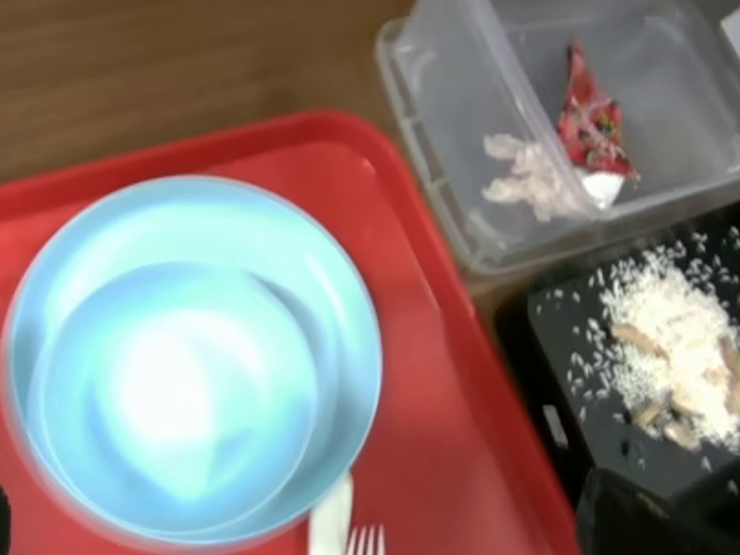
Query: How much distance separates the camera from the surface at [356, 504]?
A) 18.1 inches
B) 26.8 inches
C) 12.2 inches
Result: C
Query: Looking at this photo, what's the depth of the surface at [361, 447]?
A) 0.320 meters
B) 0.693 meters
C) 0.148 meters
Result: A
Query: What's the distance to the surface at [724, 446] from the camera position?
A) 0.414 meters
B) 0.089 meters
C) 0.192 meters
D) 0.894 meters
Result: A
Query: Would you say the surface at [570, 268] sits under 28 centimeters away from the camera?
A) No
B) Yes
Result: A
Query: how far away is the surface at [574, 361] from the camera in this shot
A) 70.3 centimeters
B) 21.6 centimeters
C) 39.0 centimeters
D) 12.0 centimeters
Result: C
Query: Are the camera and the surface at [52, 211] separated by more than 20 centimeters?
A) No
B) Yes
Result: B
